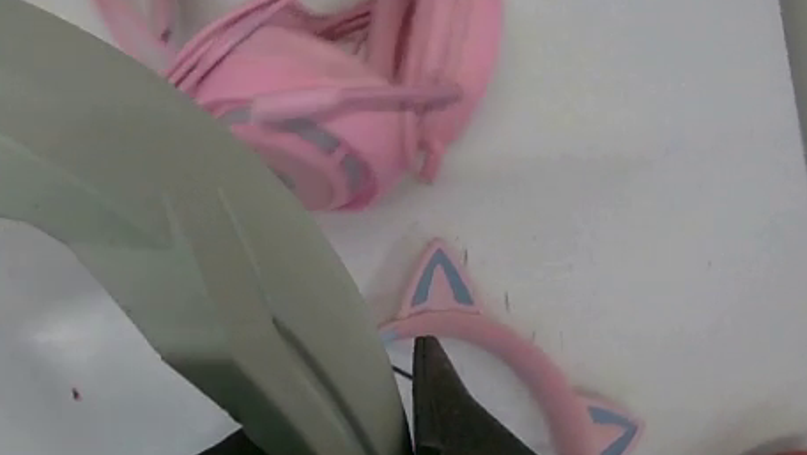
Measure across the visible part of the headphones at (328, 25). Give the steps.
Actual size ≈ 19.1 cm
Opposite edges: (108, 25), (499, 25)
Size in pixels = 499 - 108 = 391 px
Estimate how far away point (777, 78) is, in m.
0.51
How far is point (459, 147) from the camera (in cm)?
41.2
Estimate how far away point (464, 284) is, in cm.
38.6
